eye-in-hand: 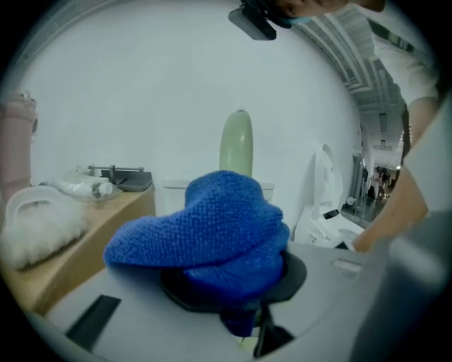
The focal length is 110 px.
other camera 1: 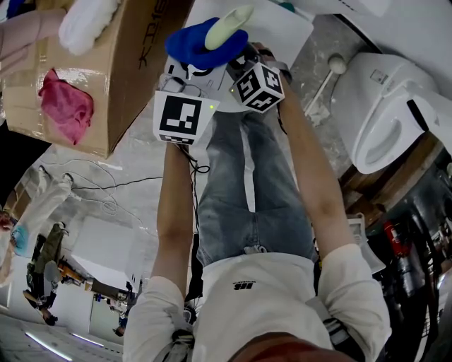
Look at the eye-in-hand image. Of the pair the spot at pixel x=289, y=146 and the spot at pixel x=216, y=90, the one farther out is the spot at pixel x=289, y=146.
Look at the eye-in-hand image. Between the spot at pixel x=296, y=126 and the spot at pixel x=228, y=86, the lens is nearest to the spot at pixel x=228, y=86.
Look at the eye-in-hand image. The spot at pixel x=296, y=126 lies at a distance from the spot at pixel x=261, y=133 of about 31.6 cm.
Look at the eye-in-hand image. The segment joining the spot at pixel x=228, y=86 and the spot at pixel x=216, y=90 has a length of 7.5 cm.
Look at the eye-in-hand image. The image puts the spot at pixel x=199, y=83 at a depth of 40.7 cm.
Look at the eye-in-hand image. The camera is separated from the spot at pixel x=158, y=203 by 44.9 cm.
